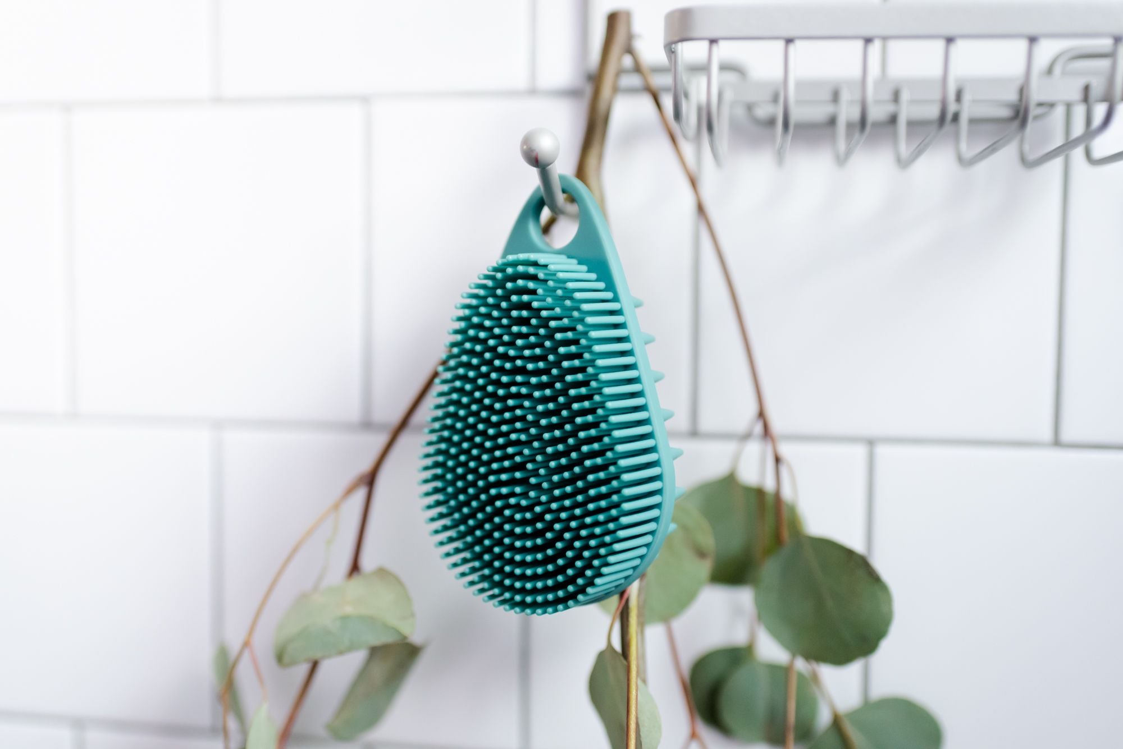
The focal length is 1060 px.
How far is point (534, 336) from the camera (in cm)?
32.5
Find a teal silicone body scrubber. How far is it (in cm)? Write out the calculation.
Location: (550, 427)
Edges: (543, 612), (564, 175)
Size in the image = √((564 - 543)² + (612 - 175)²) = 438 px
Actual size ≈ 13.5 cm
Depth = focal length × actual size / size in the image = 1060 × 13.5 / 438 = 32.7 cm
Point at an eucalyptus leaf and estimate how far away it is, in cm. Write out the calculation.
Location: (345, 619)
Edges: (273, 644), (409, 597)
Size in the image = √((409 - 273)² + (644 - 597)²) = 144 px
Actual size ≈ 4.9 cm
Depth = focal length × actual size / size in the image = 1060 × 4.9 / 144 = 36.1 cm
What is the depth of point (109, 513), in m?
0.476
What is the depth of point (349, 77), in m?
0.448
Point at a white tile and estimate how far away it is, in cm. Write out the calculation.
Location: (884, 288)
Edges: (702, 275), (1055, 305)
Size in the image = √((1055 - 702)² + (305 - 275)²) = 354 px
Actual size ≈ 14.1 cm
Depth = focal length × actual size / size in the image = 1060 × 14.1 / 354 = 42.2 cm
